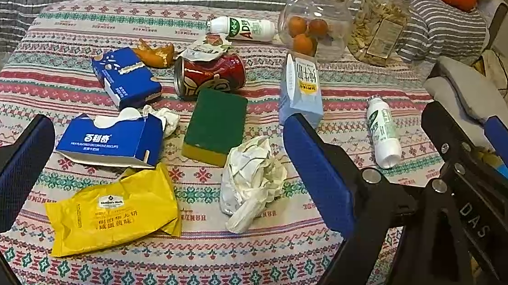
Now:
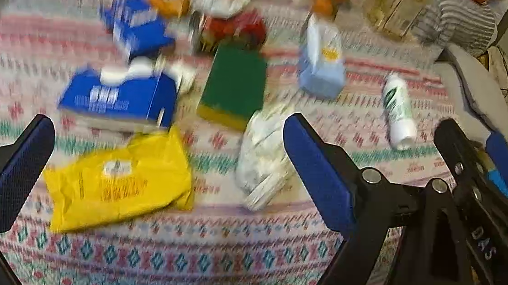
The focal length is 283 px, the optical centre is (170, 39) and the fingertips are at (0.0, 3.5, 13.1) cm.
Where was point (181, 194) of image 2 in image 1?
[168, 221]
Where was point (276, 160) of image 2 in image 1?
[254, 187]
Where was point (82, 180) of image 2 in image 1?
[79, 212]
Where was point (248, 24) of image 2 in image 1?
[228, 67]
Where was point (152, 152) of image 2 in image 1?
[142, 186]
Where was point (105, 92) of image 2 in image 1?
[98, 134]
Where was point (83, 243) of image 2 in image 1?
[82, 266]
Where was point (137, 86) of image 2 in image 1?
[127, 127]
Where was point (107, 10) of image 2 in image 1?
[99, 61]
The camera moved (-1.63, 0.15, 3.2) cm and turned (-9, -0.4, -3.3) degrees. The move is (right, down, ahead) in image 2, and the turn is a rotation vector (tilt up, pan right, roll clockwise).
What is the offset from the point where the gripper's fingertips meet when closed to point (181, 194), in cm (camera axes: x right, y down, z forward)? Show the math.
Match in image 1: (168, 221)
Lens distortion: too large to triangulate
Estimated depth ≈ 20.2 cm
Right of the camera ≈ 0.8 cm
Down from the camera ≈ 12.4 cm
From the fingertips = (right, down, depth) - fingertips = (0.8, 12.4, 20.2) - (0.0, 3.5, 13.1) = (0.8, 8.9, 7.1) cm
Would closing now pinch that exact spot? no
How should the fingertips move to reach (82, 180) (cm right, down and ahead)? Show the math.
Match in image 1: (79, 212)
Lens distortion: too large to triangulate
Estimated depth ≈ 20.2 cm
Right of the camera ≈ -7.2 cm
Down from the camera ≈ 11.6 cm
From the fingertips = (right, down, depth) - fingertips = (-7.2, 11.6, 20.2) - (0.0, 3.5, 13.1) = (-7.2, 8.1, 7.1) cm
Would closing now pinch that exact spot? no
